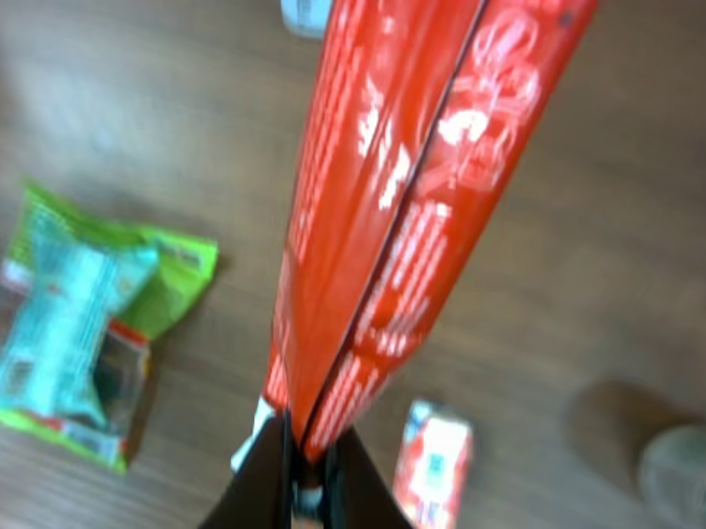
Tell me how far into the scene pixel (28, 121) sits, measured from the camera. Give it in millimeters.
It's roughly 335 mm from the lens.
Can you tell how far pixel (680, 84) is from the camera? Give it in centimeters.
35.8 cm.
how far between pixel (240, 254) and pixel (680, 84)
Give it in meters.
Looks like 0.336 m.
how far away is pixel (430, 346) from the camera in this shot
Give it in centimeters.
Around 33.7 cm.
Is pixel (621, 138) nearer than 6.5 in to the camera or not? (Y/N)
N
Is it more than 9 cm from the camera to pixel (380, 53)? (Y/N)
N
